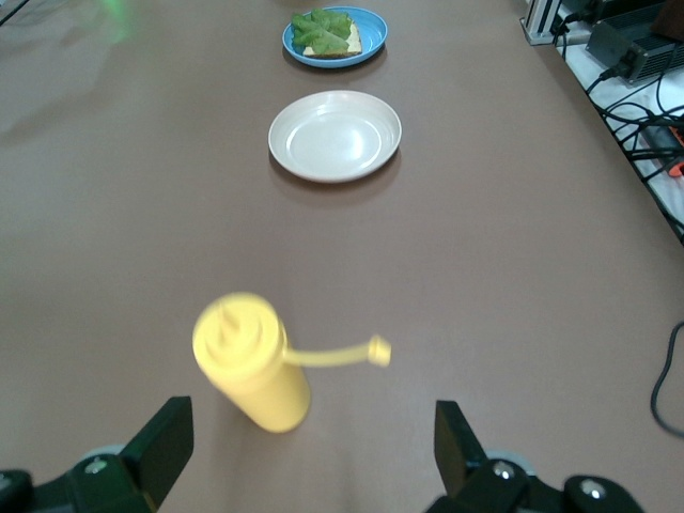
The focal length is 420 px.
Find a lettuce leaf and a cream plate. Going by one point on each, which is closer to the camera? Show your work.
Lettuce leaf: at (324, 29), depth ~ 76.9 cm
Cream plate: at (333, 136), depth ~ 64.0 cm
Compare the depths: 64.0 < 76.9
Answer: cream plate
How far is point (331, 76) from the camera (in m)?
0.741
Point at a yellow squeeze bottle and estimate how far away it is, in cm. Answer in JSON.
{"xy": [246, 355], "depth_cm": 27.9}
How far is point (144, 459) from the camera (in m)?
0.114
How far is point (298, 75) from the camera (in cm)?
74.8
